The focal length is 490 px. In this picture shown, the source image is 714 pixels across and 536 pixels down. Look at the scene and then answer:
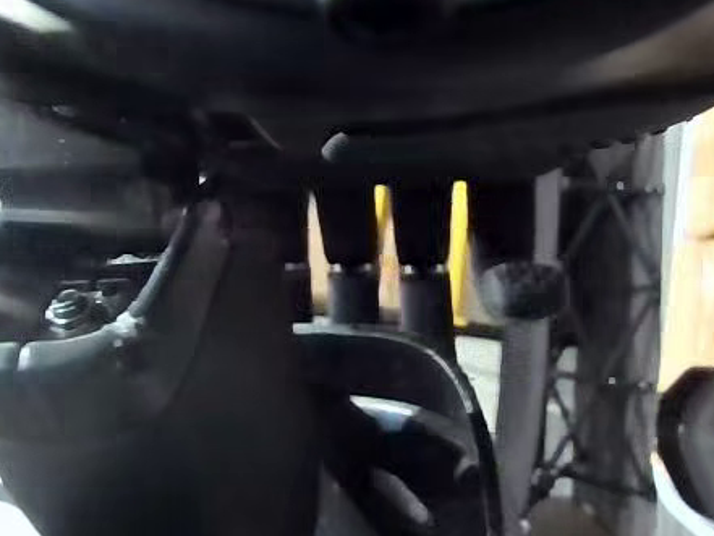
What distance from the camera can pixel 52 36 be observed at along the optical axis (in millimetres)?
60

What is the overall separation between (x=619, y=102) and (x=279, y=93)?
47 mm

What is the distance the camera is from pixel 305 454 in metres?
0.079

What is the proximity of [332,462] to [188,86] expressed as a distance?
0.073 m

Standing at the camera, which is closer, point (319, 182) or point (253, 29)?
point (253, 29)

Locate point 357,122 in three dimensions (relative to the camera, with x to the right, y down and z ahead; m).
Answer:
(0.000, -0.020, 0.067)

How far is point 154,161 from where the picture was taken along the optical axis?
0.211 ft

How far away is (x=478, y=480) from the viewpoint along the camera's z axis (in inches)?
3.64

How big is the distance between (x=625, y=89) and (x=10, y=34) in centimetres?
8.1

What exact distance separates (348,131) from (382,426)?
64 mm

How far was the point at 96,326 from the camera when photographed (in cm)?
5.4

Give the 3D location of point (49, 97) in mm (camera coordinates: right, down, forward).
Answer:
(-41, -23, 63)

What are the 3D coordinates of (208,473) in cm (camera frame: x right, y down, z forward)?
(-2.0, 2.8, 6.5)

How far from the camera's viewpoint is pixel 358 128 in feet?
0.226

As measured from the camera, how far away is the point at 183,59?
0.059m

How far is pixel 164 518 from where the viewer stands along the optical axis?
0.208 feet

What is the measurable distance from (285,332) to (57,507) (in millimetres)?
36

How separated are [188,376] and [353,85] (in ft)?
0.138

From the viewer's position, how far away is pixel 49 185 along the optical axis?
6.6cm
